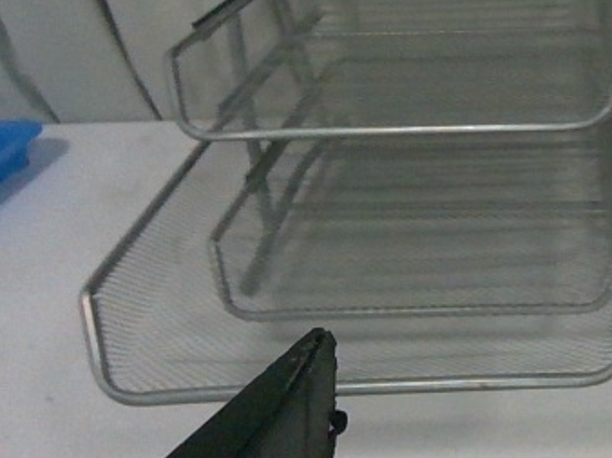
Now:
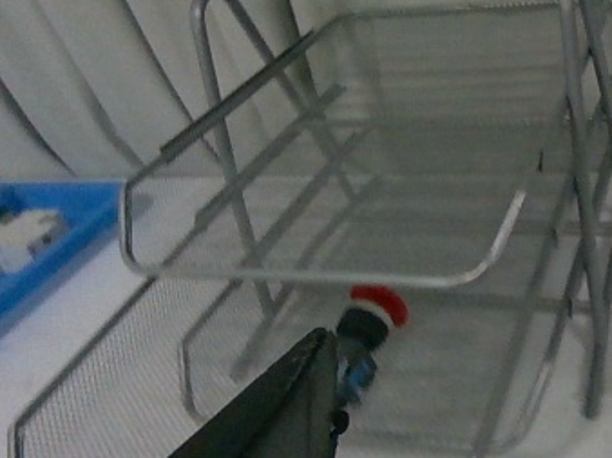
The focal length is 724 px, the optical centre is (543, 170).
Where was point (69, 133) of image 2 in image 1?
out of view
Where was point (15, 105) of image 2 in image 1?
out of view
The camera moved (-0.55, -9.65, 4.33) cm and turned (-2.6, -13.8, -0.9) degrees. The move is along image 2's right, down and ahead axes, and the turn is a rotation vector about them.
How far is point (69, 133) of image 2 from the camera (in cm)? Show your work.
Match in image 1: out of view, so can't triangulate
Estimated depth ≈ 80.1 cm
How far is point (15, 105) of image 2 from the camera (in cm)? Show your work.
Match in image 1: out of view, so can't triangulate
Estimated depth ≈ 80.6 cm
